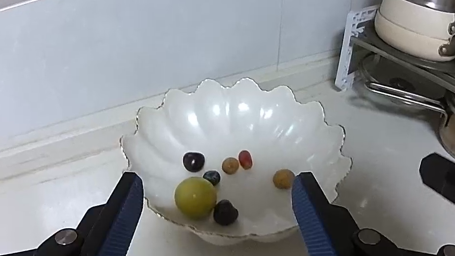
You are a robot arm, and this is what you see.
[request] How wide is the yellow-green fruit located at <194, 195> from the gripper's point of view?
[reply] ~0.048 m
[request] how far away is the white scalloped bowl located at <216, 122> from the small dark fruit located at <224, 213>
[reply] ~0.177 m
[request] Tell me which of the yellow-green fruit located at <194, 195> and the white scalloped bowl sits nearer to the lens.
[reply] the yellow-green fruit
